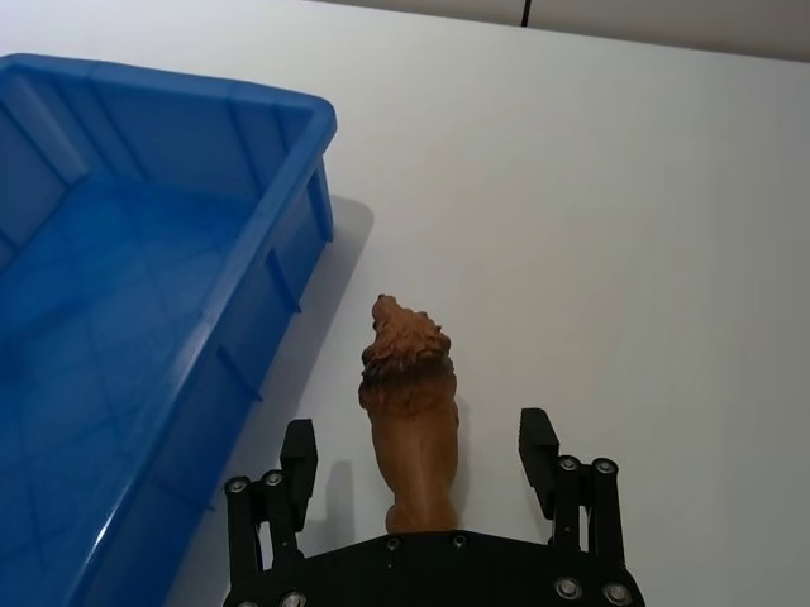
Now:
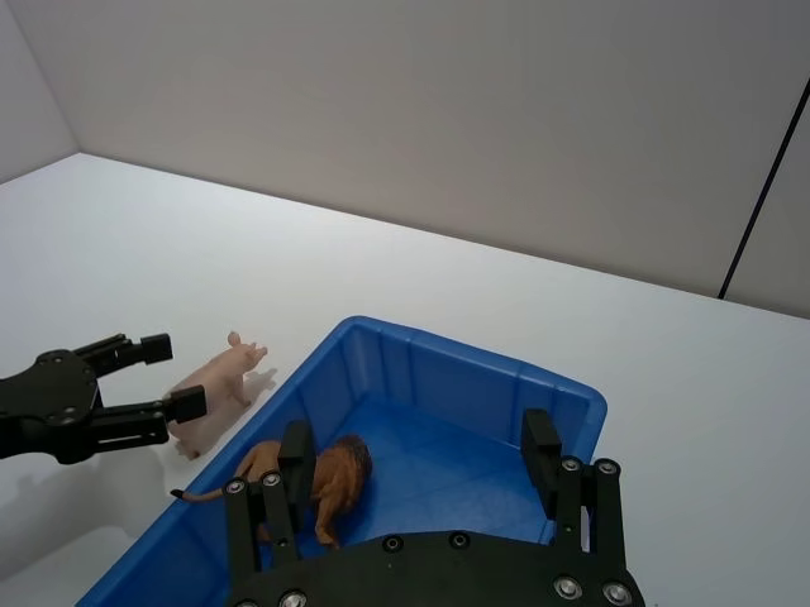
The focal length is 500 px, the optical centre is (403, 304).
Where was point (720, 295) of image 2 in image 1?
[523, 22]
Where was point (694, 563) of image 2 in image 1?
[459, 288]
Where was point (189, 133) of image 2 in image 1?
out of view
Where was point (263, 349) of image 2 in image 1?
out of view
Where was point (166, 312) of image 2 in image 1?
out of view
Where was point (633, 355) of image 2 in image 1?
[418, 94]
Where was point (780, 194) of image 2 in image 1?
out of view
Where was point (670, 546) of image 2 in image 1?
[436, 277]
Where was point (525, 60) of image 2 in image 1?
out of view
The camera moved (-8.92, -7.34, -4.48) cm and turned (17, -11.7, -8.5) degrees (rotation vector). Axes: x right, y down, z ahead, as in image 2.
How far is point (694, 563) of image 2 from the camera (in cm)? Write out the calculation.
Same point in image 1: (459, 288)
Lens distortion: small
Corrected for the turn = (459, 288) rotated by (-17, 11.7, 8.5) degrees = (561, 460)
Shift in x = 561 - 694 = -133 px
Pixels from centre = 561 - 403 = 158 px
Depth = (focal length × move right - pixels from centre × move ahead) / shift = (500 × (-8.92) - 158 × (-4.48)) / (-133) = (-4460 - (-707.84)) / (-133) = -3752.16 / (-133) = 28.2 cm
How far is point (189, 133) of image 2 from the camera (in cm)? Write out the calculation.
Same point in image 1: out of view, so can't triangulate
Depth by eye ≈ 68.4 cm
